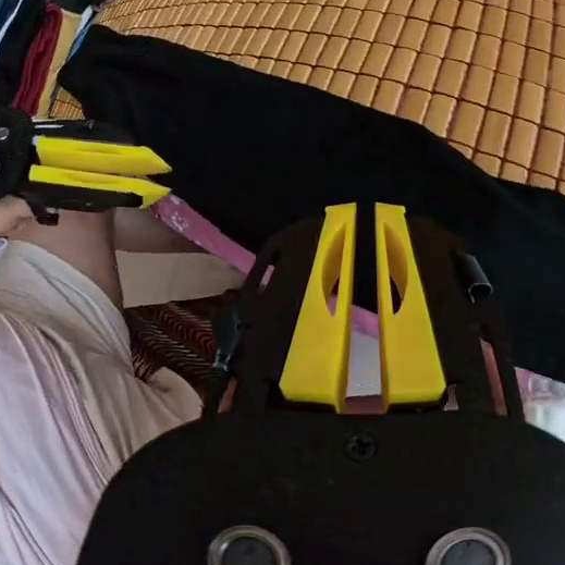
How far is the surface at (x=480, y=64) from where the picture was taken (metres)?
That's 0.172 m.
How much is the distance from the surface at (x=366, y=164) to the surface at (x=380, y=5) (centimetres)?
roughly 17.8 cm
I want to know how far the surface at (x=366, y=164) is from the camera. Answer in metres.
Its depth is about 0.222 m.
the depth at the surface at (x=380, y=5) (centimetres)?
Its depth is about 20.5 cm.
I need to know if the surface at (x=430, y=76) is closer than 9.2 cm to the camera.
no
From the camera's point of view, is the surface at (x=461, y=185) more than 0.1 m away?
yes
